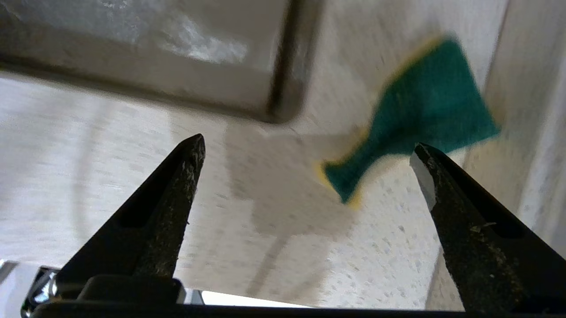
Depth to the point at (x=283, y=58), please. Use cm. around 16.8 cm
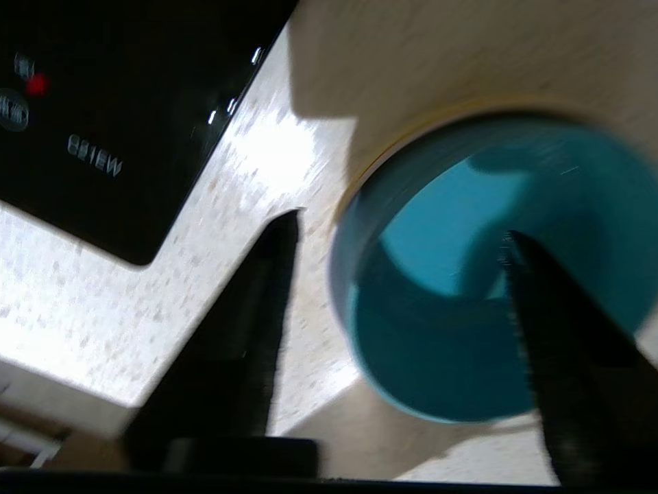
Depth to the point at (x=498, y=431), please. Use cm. around 28.7 cm
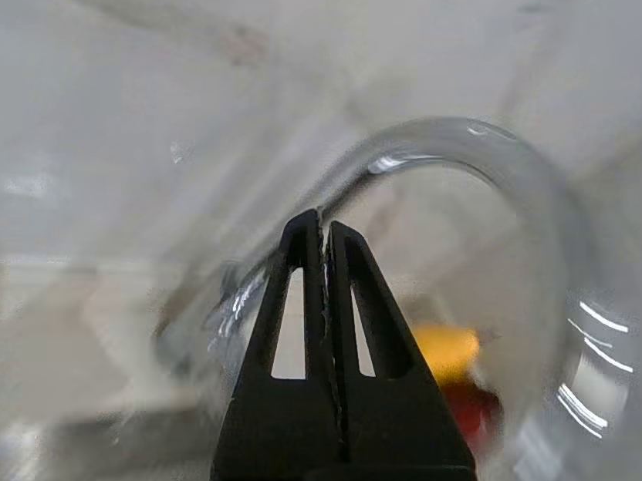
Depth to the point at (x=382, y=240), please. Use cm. around 58.4 cm
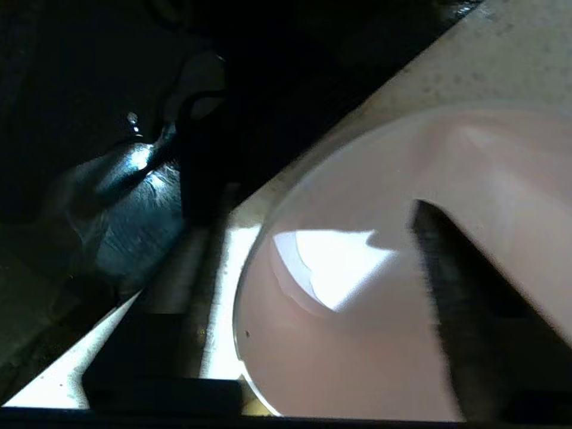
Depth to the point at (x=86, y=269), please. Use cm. around 14.0 cm
